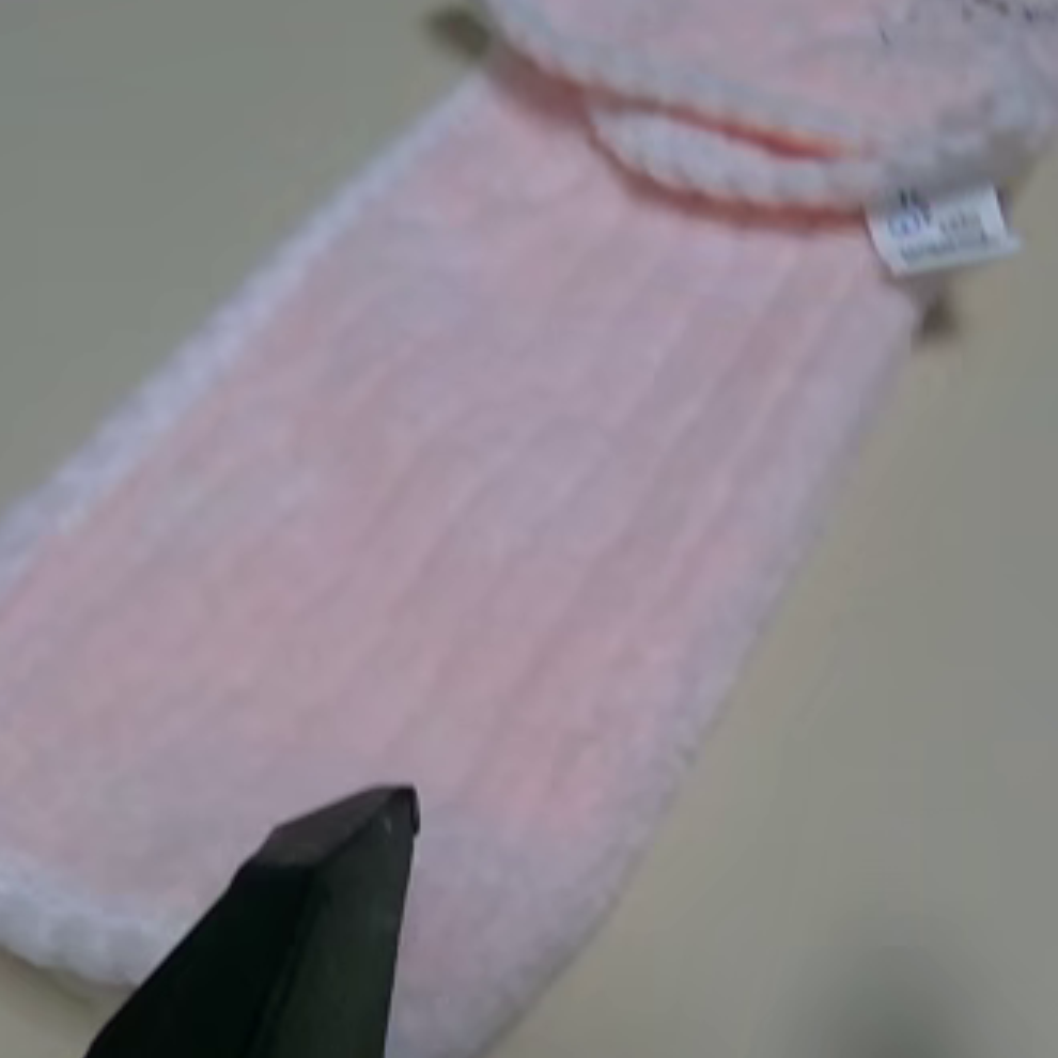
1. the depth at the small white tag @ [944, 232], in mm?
About 256 mm from the camera.
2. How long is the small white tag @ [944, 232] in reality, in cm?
I'd put the small white tag @ [944, 232] at 2.9 cm.
